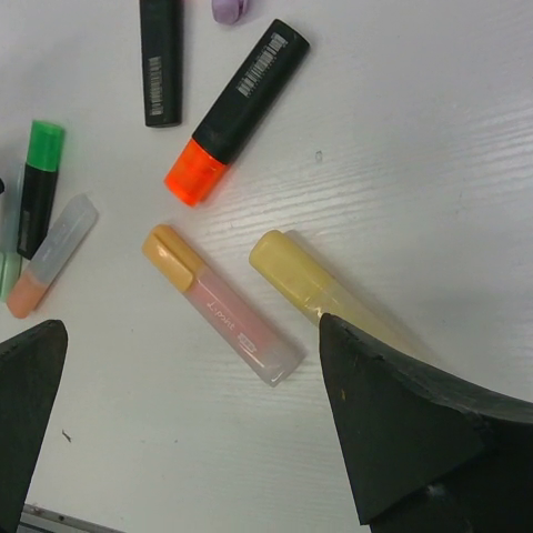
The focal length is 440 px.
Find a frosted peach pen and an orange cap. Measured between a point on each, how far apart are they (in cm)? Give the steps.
Frosted peach pen: pixel (230, 315), depth ≈ 24.4 cm
Orange cap: pixel (195, 172), depth ≈ 24.3 cm
Difference across the image ≈ 8.2 cm
Depth difference = 24.4 − 24.3 = 0.1 cm
Total distance = √(difference across the image² + depth difference²) = √(8.2² + 0.1²) = 8.2 cm
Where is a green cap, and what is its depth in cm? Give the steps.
Pixel: (47, 136)
Edges: (41, 169), (49, 123)
Size in the image = √((49 − 41)² + (169 − 123)²) = 47 px
Real size ≈ 3.3 cm
Depth = focal length × real size ÷ size in the image = 440 × 3.3 ÷ 47 = 30.9 cm
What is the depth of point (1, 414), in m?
0.102
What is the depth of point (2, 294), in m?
0.363
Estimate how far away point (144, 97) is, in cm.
26.2
